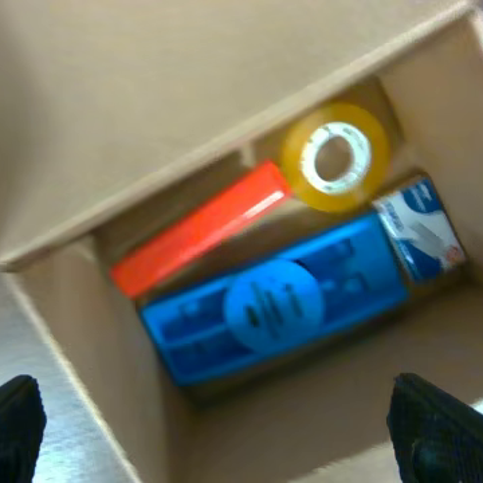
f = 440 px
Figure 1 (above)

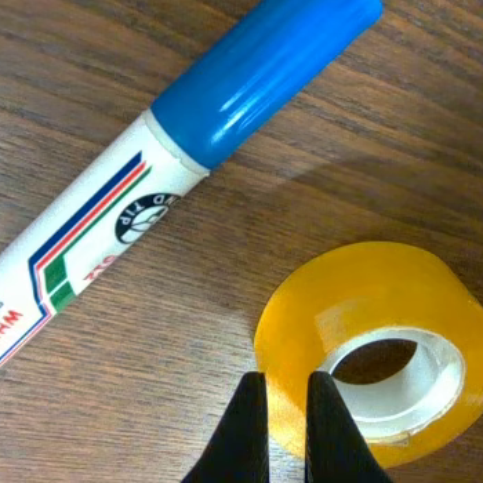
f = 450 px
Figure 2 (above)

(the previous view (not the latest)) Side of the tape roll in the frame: right.
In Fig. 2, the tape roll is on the right.
